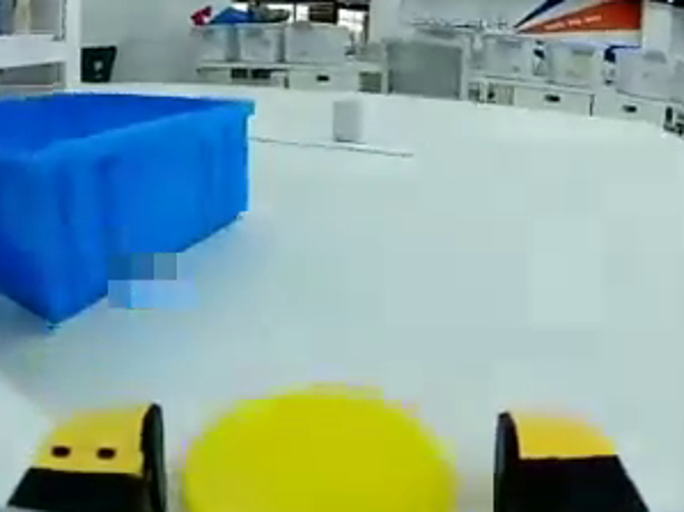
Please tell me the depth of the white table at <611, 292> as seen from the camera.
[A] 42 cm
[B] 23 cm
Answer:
B
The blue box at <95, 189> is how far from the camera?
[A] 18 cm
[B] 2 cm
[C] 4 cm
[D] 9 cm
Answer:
A
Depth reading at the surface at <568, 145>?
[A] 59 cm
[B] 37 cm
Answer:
A
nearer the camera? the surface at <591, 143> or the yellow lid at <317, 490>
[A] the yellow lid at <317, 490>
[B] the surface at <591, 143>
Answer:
A
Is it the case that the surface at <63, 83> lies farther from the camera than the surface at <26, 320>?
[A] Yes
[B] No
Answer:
A
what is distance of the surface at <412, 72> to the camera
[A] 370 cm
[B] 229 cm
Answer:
B
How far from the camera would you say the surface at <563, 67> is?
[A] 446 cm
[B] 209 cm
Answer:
B
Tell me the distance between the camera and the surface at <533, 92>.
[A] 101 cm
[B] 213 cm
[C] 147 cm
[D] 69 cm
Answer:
B
